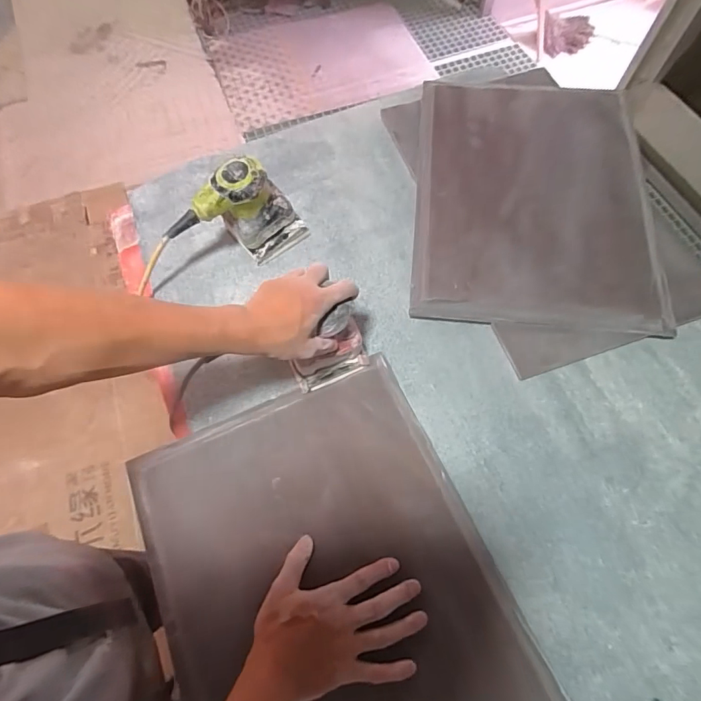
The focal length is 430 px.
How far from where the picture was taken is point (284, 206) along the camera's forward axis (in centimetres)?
66.5

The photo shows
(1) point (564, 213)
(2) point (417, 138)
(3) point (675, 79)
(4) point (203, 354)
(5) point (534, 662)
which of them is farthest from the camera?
(3) point (675, 79)

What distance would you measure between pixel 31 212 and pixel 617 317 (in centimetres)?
208.1

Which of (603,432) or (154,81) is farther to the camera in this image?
(154,81)

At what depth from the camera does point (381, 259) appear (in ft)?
2.31

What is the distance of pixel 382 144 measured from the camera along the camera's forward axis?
787mm

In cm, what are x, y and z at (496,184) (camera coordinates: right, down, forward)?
(24.1, -27.3, 71.5)

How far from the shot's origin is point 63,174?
5.972ft

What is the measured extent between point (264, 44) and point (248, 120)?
52.5 cm

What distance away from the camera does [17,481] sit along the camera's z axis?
1286 mm

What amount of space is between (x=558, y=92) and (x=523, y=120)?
110mm

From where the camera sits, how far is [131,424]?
4.659ft

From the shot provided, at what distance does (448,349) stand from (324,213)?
31.7 centimetres

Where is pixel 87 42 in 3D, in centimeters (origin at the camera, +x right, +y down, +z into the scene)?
(-131.9, -154.5, 218.0)

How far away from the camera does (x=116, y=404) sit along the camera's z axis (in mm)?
1446

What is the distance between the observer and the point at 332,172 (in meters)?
0.77

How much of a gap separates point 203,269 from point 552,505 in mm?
610

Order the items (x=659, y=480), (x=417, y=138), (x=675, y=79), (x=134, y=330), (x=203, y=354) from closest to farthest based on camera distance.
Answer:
(x=134, y=330), (x=203, y=354), (x=659, y=480), (x=417, y=138), (x=675, y=79)

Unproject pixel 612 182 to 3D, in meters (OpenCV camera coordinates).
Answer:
(0.423, -0.271, 0.700)

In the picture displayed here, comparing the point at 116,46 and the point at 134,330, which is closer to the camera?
the point at 134,330

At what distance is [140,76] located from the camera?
2.10m

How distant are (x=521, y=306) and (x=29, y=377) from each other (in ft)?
1.91

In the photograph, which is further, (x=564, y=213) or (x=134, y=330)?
(x=564, y=213)
